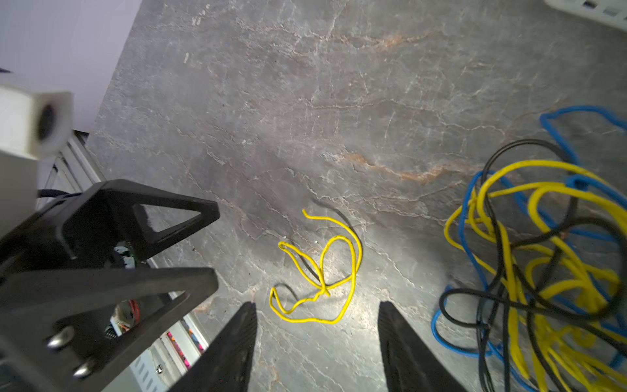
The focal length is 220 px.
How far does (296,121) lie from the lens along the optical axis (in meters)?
0.22

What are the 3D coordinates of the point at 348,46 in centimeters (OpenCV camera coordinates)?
(3.0, -12.5, 20.7)

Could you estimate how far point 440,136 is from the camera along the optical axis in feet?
0.56

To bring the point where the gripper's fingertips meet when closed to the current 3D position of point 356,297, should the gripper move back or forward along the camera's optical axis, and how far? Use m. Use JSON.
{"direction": "forward", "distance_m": 0.093}

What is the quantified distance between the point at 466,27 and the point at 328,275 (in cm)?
21.9

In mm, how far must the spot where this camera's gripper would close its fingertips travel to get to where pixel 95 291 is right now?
98

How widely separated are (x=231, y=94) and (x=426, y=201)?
0.24m

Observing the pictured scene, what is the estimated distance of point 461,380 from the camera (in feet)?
0.51

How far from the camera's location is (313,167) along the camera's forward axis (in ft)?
0.70

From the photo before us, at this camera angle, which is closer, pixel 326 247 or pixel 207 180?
pixel 326 247

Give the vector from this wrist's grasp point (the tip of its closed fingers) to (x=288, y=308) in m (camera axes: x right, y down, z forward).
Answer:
(-0.027, 0.059, 0.118)

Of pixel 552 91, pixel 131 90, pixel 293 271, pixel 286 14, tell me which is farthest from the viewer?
pixel 131 90

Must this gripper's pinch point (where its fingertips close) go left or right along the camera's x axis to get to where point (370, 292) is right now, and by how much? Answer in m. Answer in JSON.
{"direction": "right", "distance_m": 0.046}

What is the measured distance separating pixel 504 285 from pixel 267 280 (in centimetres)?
19.1

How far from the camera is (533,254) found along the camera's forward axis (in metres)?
0.14

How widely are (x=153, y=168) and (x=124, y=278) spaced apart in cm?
26.0

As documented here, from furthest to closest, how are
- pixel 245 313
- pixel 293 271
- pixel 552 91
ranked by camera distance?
pixel 293 271
pixel 552 91
pixel 245 313

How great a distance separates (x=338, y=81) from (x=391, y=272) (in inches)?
6.56

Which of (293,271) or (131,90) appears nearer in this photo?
(293,271)

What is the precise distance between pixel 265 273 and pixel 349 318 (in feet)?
0.30

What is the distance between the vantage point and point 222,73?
0.27 m

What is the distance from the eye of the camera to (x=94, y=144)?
38.7 cm

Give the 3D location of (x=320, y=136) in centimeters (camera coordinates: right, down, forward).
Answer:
(0.3, -4.7, 21.2)

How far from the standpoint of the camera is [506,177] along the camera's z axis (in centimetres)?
15.3

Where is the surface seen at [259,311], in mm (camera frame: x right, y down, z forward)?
(-59, 118, 225)

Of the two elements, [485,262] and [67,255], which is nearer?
[67,255]

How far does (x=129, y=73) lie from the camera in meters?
0.36
